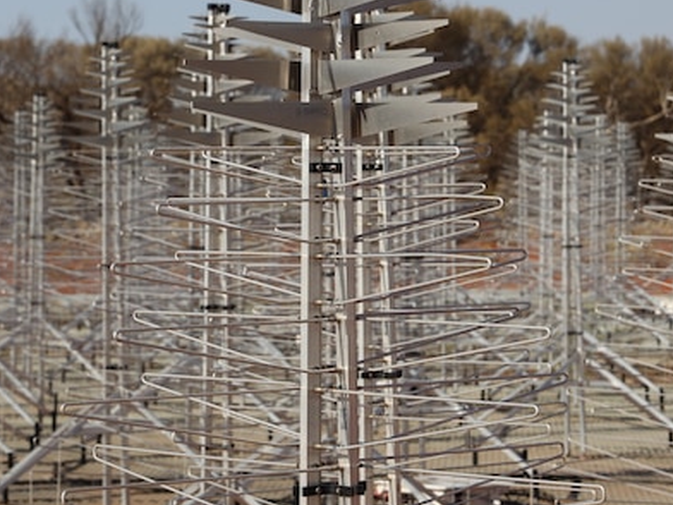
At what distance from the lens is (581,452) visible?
20.5m

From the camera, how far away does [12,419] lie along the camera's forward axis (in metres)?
22.3

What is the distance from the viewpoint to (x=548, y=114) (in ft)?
70.0

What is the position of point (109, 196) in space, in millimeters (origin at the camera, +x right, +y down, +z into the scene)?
(-2349, -577, 18507)

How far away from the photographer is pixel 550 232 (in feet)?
75.6

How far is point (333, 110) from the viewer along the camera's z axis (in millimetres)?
6436

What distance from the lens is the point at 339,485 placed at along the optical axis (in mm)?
6704

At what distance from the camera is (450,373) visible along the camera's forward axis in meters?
21.3

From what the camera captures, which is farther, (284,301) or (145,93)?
(145,93)

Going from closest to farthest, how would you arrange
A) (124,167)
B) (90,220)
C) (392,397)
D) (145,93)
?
(392,397) → (124,167) → (90,220) → (145,93)

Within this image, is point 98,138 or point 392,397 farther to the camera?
point 98,138

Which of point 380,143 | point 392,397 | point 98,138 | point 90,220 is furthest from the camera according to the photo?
point 90,220

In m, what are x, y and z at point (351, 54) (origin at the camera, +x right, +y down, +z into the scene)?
(0.06, -0.75, 6.78)

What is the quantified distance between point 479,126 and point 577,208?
89.0 ft

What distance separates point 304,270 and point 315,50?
804mm

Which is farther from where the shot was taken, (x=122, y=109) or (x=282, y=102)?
(x=122, y=109)

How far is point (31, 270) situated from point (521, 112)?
82.8ft

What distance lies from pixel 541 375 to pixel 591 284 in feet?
62.4

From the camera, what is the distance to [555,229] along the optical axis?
2353 centimetres

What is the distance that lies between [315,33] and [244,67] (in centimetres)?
37

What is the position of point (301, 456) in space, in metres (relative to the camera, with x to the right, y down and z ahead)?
(-0.13, 0.76, 6.73)

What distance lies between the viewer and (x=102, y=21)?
5105 centimetres

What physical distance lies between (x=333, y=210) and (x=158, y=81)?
1562 inches
